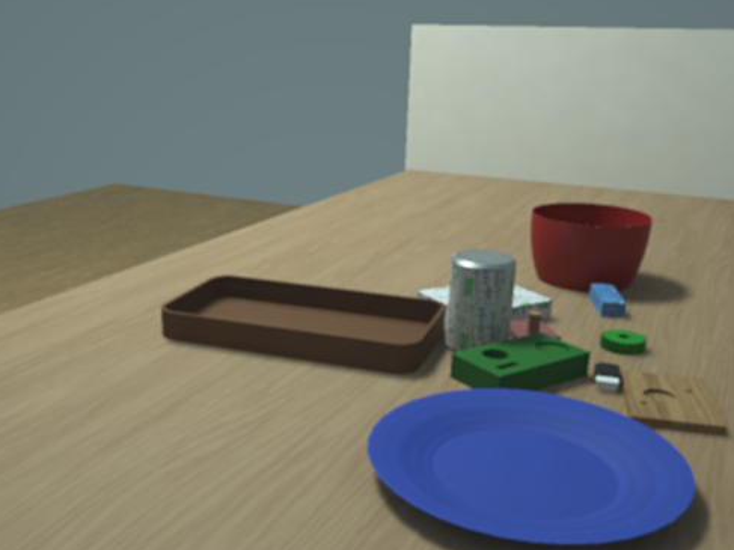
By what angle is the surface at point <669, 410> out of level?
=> About 0°.
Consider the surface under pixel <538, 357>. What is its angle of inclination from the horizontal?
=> About 5°.
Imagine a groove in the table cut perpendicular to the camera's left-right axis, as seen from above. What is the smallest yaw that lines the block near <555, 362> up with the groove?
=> About 54°.
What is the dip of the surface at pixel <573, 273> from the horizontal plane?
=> About 75°.
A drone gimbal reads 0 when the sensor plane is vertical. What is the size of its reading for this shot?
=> About 16°.
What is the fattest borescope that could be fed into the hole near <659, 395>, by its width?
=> About 3 centimetres.
